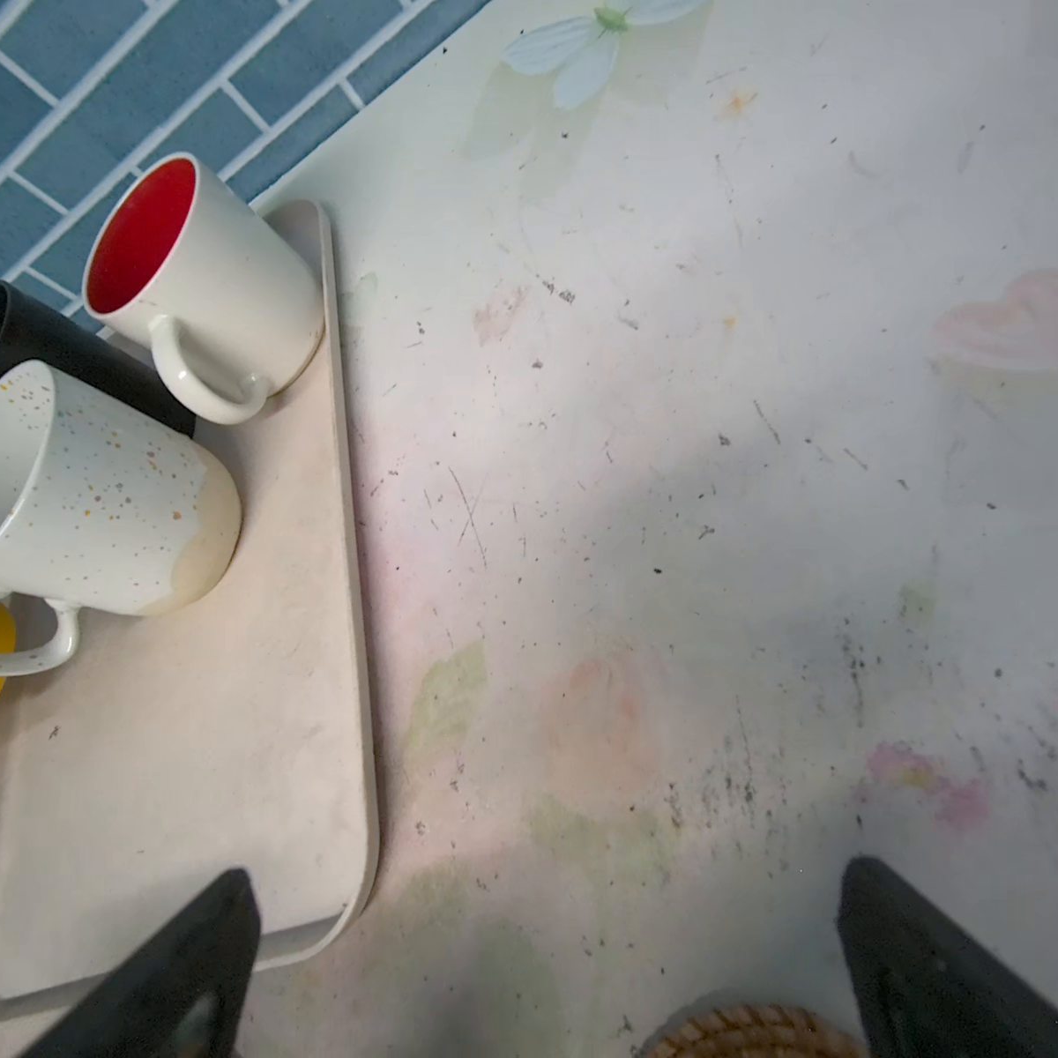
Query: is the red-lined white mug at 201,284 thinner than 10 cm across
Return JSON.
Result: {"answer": true}
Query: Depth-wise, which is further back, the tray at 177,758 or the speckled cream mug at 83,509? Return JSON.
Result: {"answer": "tray"}
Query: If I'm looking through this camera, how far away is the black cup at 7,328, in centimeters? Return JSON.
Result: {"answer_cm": 28.0}
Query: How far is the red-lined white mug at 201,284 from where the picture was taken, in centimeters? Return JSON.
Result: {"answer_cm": 26.9}
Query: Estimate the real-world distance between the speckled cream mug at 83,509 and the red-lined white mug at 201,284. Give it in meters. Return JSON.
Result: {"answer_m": 0.106}
